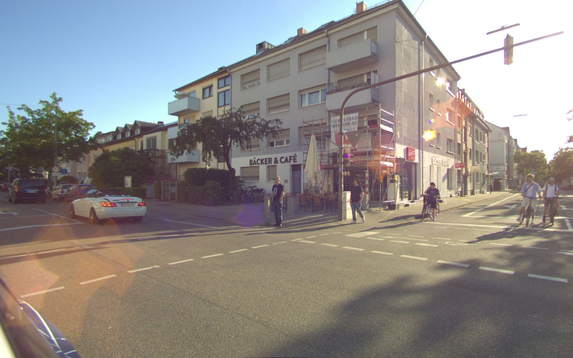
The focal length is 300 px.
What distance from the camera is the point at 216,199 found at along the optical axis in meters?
18.9

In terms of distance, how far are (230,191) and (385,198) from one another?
10.1 meters

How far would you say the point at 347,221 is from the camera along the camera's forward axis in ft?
39.6

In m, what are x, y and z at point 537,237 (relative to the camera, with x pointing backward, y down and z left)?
(-8.28, 1.61, -7.12)

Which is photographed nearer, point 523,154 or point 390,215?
point 390,215

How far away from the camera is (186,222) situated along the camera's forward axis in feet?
38.6

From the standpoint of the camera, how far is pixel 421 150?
21771mm

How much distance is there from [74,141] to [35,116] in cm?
483

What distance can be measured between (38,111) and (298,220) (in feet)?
108

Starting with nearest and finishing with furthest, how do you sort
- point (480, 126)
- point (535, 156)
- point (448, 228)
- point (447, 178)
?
point (448, 228) < point (447, 178) < point (480, 126) < point (535, 156)

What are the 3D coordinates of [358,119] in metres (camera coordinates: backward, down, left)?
(-17.06, -3.24, -4.40)

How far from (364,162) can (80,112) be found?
32.8 m

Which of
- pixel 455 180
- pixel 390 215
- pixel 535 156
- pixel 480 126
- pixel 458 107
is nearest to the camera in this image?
pixel 390 215

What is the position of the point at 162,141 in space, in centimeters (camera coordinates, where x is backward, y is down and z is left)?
(-3711, -437, 1493)

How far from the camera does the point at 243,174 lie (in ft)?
91.0

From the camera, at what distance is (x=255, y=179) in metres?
26.6

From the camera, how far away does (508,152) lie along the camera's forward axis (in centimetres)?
7724

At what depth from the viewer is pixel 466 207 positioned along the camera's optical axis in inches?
800

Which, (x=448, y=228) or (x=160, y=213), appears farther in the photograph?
(x=160, y=213)

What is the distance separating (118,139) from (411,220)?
4630 centimetres

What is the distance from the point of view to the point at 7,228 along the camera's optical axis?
967 centimetres

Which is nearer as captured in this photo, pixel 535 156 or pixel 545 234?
pixel 545 234

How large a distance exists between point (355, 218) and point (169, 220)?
299 inches
